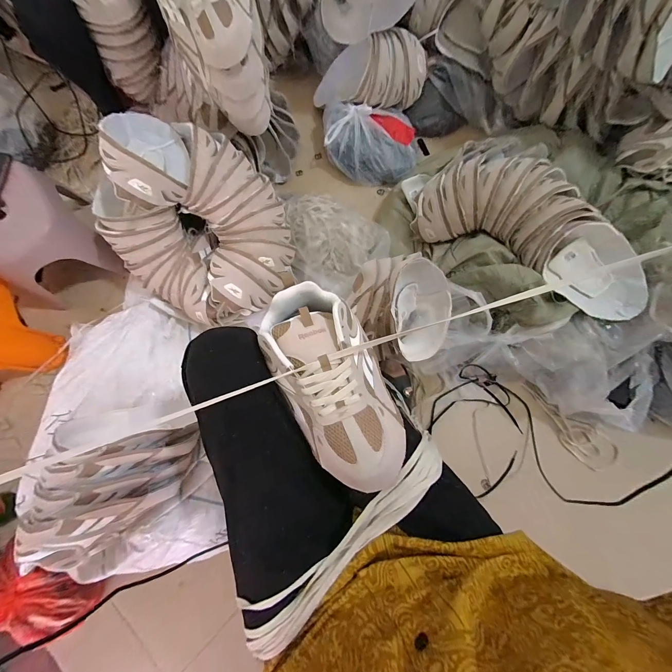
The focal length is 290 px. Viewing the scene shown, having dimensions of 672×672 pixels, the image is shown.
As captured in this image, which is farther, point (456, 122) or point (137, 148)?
point (456, 122)

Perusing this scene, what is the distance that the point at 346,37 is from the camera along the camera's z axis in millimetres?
757

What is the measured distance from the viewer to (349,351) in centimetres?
34.1

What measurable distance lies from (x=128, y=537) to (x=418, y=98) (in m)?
1.220

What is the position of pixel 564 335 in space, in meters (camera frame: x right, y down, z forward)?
(0.480, -0.001, 0.602)

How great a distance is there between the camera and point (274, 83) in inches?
36.29

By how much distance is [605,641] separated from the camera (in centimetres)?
19.4

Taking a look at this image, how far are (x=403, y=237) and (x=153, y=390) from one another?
0.694 meters

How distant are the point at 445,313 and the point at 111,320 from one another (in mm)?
786

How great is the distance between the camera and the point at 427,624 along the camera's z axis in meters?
0.241

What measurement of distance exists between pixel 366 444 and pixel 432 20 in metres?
1.017

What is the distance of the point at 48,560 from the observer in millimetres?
451

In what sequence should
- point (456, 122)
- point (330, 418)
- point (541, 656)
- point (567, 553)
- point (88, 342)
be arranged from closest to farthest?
point (541, 656) → point (330, 418) → point (567, 553) → point (88, 342) → point (456, 122)

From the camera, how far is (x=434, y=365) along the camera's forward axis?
68.1cm

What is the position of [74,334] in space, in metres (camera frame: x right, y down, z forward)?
(-0.640, -0.003, 0.701)

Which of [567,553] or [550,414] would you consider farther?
[550,414]

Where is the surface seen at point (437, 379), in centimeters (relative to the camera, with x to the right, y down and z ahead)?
(25.3, 10.9, 71.5)

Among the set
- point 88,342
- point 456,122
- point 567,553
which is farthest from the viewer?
point 456,122

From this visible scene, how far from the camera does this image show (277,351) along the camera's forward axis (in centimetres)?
31.6

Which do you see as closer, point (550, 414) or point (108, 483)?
point (108, 483)

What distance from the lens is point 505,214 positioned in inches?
24.36

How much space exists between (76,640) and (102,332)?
606 mm

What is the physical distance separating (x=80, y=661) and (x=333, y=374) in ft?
2.591
